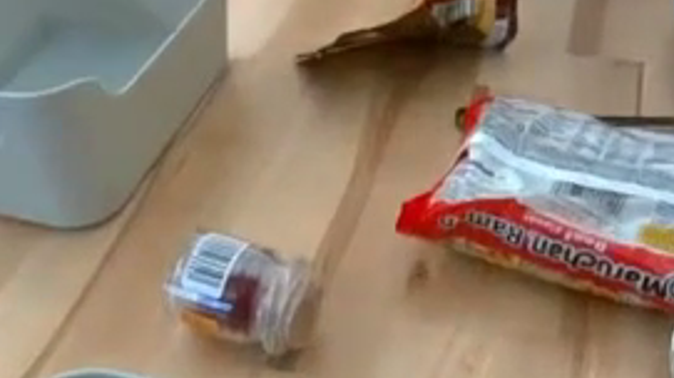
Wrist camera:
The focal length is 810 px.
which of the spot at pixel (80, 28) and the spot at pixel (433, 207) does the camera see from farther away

The spot at pixel (80, 28)

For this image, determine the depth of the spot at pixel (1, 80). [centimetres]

47.6 centimetres

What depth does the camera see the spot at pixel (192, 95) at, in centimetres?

44.6 centimetres

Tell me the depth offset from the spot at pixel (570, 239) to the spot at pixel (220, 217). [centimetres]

6.5 centimetres

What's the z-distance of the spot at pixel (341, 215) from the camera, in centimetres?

39.0 centimetres

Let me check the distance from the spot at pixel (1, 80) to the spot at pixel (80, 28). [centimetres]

7.4 centimetres

